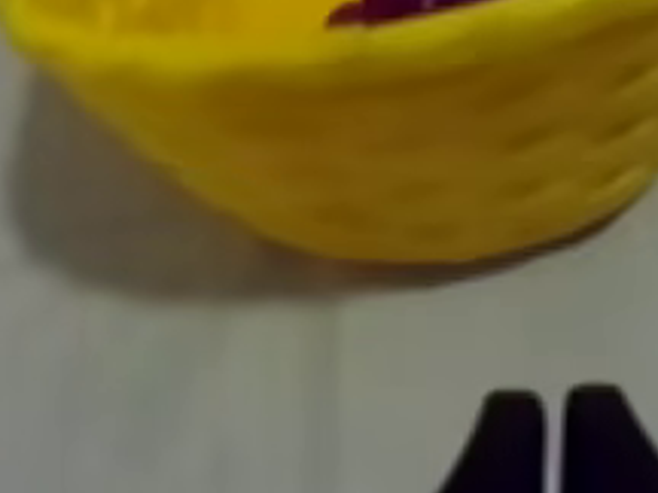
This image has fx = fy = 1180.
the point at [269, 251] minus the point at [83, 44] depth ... 10.1 centimetres
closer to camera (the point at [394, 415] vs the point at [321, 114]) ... the point at [321, 114]
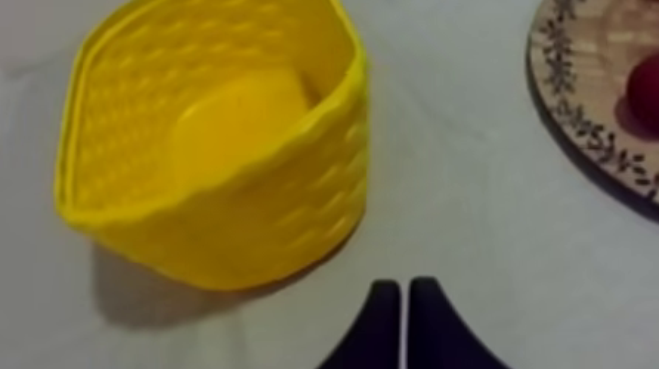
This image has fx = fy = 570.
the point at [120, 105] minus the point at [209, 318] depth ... 6.2 centimetres
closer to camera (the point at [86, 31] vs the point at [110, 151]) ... the point at [110, 151]
